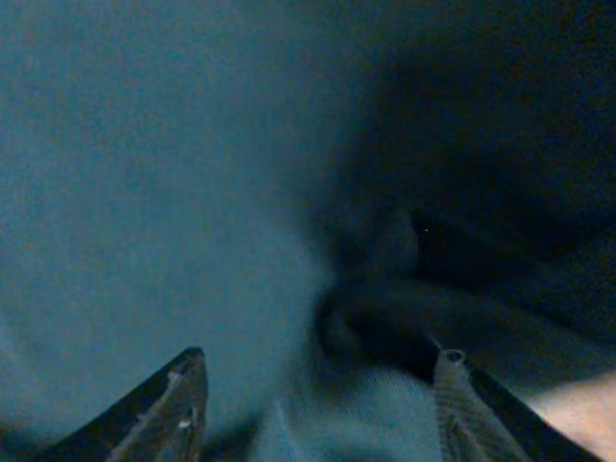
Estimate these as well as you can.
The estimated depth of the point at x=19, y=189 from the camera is 0.170 m.
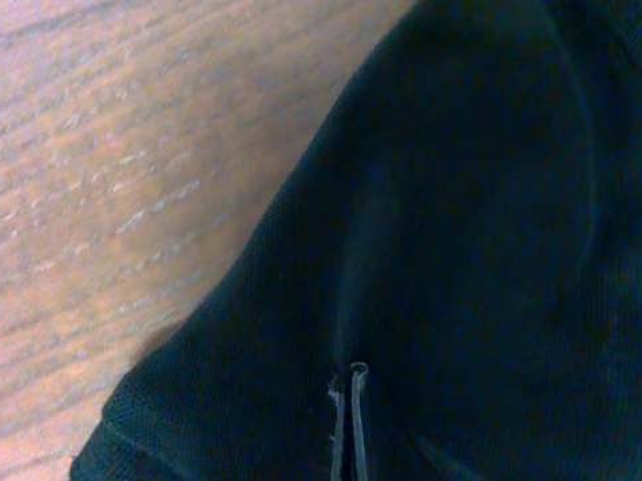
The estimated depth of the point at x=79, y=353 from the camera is 0.107 m.
